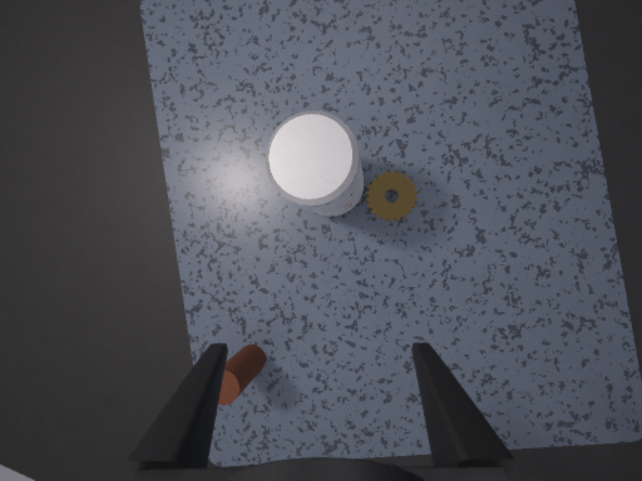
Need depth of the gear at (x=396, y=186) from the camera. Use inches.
The gear at (x=396, y=186) sits about 13.3 in away.
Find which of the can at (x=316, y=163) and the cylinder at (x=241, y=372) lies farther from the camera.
The farther one is the cylinder.
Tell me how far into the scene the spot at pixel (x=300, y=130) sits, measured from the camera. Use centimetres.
23.5 cm.
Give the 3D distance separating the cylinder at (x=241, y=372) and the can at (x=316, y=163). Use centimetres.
Roughly 19.8 cm.
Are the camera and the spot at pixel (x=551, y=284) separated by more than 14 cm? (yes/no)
Yes
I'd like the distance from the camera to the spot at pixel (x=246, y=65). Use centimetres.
36.9 cm from the camera.
